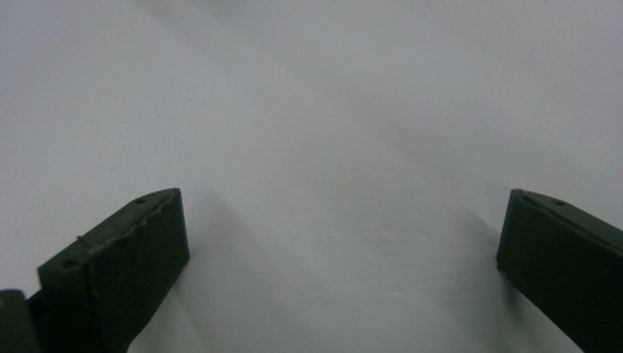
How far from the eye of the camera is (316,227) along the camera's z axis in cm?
10.3

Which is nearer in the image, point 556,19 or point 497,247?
point 497,247

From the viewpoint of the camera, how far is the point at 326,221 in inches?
4.10

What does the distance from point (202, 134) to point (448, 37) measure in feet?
0.375

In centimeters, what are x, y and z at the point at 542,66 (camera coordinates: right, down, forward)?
(9.8, -4.6, 13.4)

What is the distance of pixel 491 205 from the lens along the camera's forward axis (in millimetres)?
107

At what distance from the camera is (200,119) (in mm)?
122

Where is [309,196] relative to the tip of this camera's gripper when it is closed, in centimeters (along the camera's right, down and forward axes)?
(-0.9, 0.0, -0.4)

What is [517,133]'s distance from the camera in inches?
4.69

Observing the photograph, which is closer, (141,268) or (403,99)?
(141,268)

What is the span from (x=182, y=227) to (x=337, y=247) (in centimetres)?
4.6

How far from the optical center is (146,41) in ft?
0.459

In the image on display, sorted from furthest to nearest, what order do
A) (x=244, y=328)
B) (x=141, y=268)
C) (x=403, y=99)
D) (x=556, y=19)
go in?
1. (x=556, y=19)
2. (x=403, y=99)
3. (x=244, y=328)
4. (x=141, y=268)

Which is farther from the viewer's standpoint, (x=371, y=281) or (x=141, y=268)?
(x=371, y=281)

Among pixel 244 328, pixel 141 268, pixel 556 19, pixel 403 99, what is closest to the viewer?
pixel 141 268

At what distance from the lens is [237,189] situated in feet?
0.358

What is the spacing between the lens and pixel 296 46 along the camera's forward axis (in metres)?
0.139

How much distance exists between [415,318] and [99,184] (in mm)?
112

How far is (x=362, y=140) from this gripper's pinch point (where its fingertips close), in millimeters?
23

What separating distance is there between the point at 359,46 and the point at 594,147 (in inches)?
3.85

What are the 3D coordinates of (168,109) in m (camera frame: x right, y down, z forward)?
(-0.055, -0.026, 0.124)

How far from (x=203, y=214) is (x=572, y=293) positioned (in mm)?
97

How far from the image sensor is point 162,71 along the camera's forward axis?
0.133 meters

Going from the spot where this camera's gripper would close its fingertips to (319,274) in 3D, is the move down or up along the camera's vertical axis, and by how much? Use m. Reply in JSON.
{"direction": "down", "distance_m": 0.023}

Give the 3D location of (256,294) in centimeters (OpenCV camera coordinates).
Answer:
(-1.6, 3.5, 9.5)

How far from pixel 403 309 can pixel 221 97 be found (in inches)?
3.92

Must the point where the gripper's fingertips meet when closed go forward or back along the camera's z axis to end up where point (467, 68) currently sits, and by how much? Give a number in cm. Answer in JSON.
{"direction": "forward", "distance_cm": 2.1}
